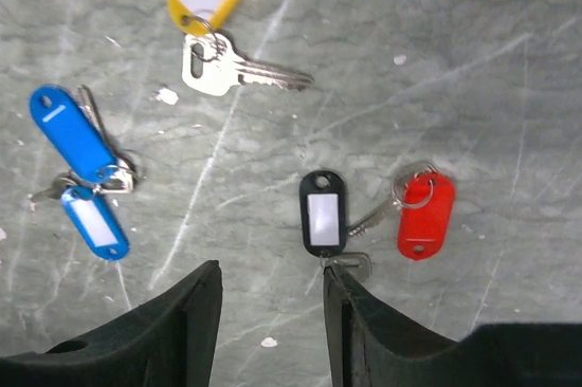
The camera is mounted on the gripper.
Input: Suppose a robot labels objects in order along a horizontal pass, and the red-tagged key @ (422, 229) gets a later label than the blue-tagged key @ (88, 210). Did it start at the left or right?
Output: left
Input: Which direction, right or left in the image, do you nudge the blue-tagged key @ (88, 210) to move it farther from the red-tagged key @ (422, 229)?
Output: left
